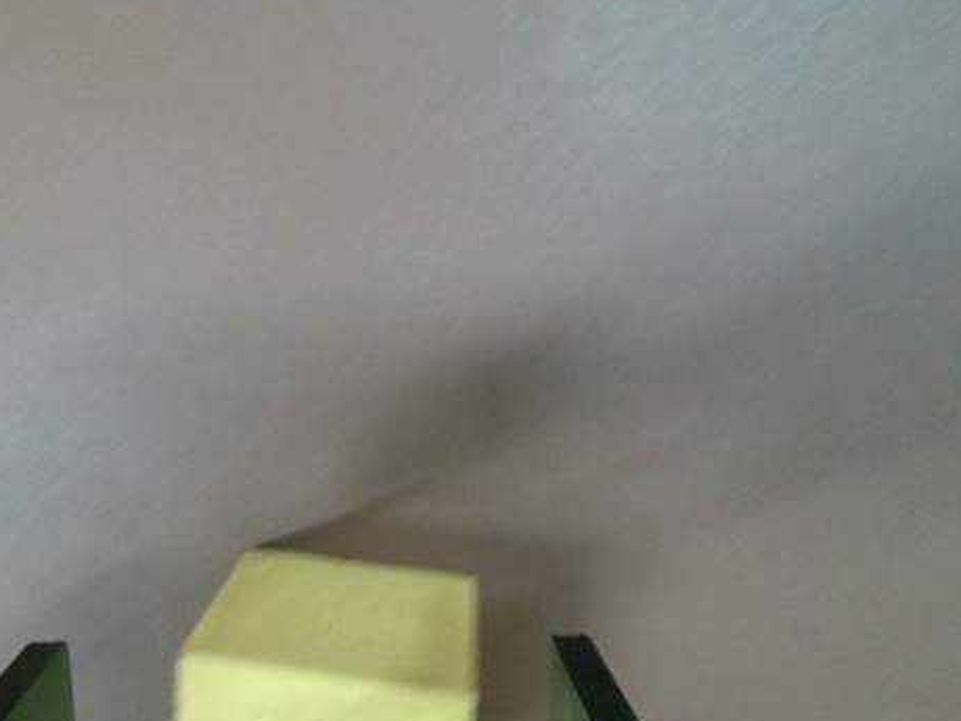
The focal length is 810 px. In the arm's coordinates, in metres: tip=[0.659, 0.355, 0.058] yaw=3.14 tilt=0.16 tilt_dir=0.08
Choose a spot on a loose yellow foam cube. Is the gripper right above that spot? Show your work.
Loose yellow foam cube: pixel (319, 717)
Going straight down, the gripper lands at: (360, 542)
Gap right in the picture ≈ 0.000 m
Gap up in the picture ≈ -0.018 m
Picture right, in the arm's axes = (cos(yaw), sin(yaw)) = (cos(3.14), sin(3.14)) = (-1.000, 0.002)
Picture up, in the arm's axes = (-sin(yaw), cos(yaw)) = (-0.002, -1.000)
Move = gap right × picture right + gap up × picture up = 0.000 × (-1.000, 0.002) + (-0.018) × (-0.002, -1.000) = (0.000, 0.018) m
New position = tip + move = (0.659, 0.355) + (0.000, 0.018) = (0.659, 0.373) m
Length of the move = √(0.000² + 0.018²) = 0.018 m
Lined up (within 0.02 m)? 0.018 < 0.02, so yes
